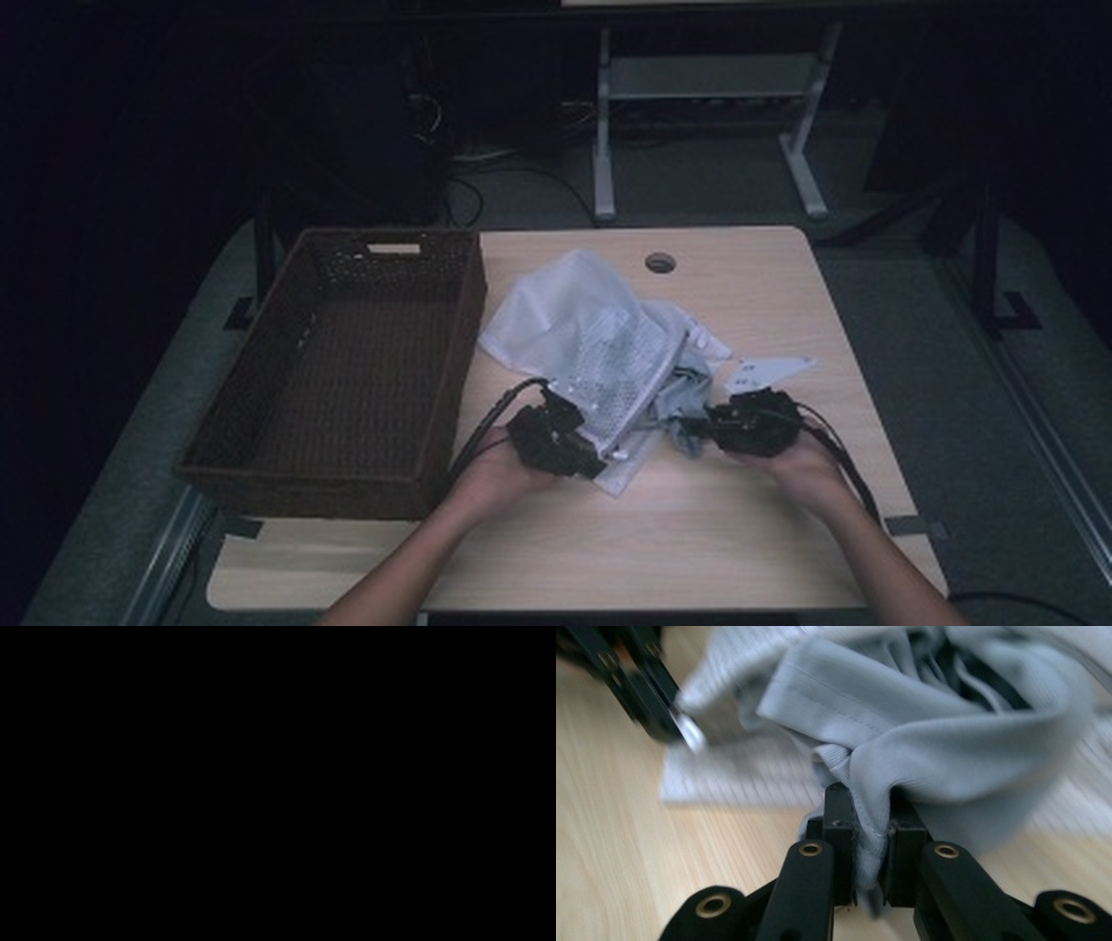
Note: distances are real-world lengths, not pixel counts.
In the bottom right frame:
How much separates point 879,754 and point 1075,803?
0.365ft

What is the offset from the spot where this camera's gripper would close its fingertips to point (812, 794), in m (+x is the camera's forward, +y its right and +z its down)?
(0.047, -0.021, 0.000)

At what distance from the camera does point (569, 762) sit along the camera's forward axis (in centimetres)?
18.7

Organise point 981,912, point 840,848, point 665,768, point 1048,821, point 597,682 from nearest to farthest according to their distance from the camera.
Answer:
point 981,912 → point 840,848 → point 1048,821 → point 665,768 → point 597,682

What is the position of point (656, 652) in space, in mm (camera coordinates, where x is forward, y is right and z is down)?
(146, -92, -67)

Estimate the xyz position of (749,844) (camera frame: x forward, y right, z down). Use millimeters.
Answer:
(146, -43, 31)

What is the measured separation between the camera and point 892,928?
0.113 meters

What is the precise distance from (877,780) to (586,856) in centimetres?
16.2

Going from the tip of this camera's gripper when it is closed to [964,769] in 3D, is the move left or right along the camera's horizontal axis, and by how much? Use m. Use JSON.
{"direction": "right", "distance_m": 0.030}

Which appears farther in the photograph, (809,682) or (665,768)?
(665,768)

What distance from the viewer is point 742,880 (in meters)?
0.136

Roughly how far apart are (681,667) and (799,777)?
6.46 inches

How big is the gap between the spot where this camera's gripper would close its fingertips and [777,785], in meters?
0.067

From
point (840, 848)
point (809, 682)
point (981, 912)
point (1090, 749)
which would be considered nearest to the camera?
point (981, 912)

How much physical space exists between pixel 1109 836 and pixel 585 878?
0.245m

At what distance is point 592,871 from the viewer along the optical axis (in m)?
0.144

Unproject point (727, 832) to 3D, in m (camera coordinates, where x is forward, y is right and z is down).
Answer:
(0.151, -0.057, 0.026)

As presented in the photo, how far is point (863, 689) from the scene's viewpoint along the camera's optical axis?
9.4cm

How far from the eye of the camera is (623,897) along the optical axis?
0.136 metres

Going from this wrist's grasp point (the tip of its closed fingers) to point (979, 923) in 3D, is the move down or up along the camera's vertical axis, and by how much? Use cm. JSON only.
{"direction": "down", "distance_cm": 1.7}

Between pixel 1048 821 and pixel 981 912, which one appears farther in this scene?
pixel 1048 821

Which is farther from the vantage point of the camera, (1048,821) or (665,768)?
(665,768)

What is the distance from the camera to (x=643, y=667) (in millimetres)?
143

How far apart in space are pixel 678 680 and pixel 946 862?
0.246 m

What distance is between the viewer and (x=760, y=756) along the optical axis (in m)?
0.172

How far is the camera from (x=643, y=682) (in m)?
0.140
